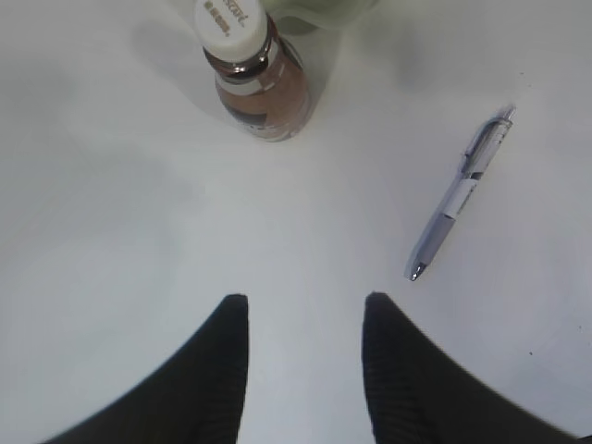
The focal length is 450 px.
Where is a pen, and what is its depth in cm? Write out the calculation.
Location: (496, 129)
Edges: (411, 271), (508, 106)
Size in the image = √((508 - 411)² + (271 - 106)²) = 191 px
True size ≈ 14.4 cm
Distance from the camera = focal length × true size / size in the image = 450 × 14.4 / 191 = 33.9 cm
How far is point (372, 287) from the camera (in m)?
0.354
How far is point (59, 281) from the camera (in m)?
0.378
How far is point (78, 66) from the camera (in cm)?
37.8
